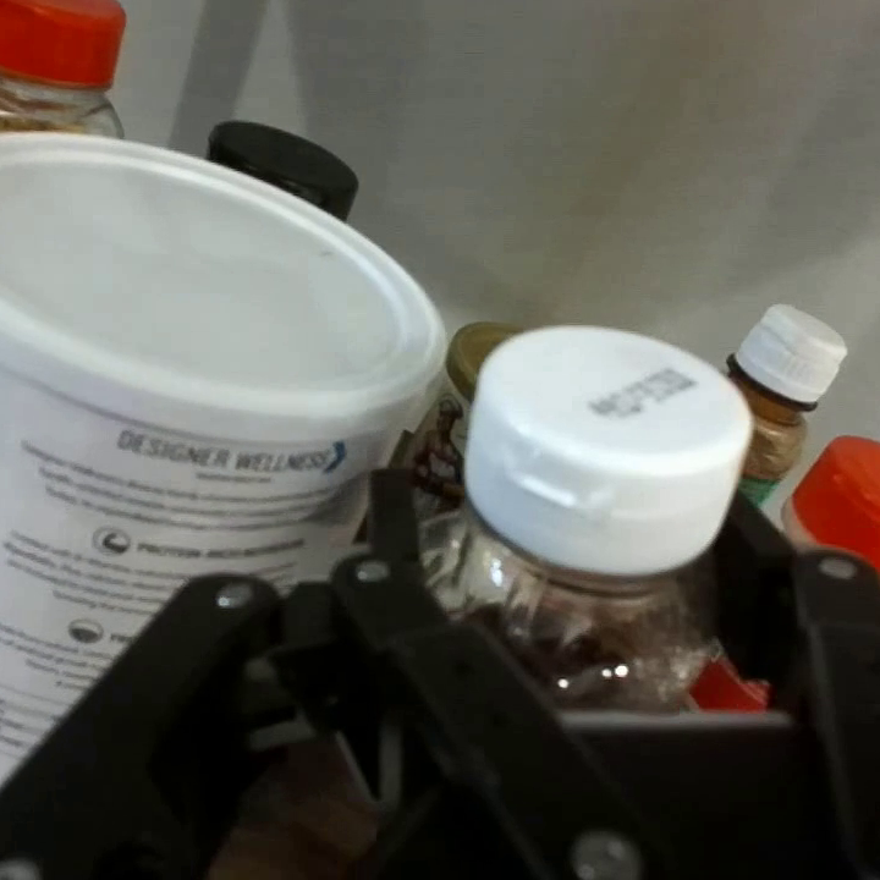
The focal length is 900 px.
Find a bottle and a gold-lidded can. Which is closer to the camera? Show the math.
Bottle: pixel (567, 564), depth ≈ 13.6 cm
Gold-lidded can: pixel (438, 444), depth ≈ 28.0 cm
Depths: 13.6 < 28.0
Answer: bottle
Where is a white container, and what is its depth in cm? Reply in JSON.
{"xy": [171, 346], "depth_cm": 14.5}
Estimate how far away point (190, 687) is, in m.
0.099
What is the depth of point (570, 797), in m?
0.076
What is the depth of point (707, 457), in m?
0.131
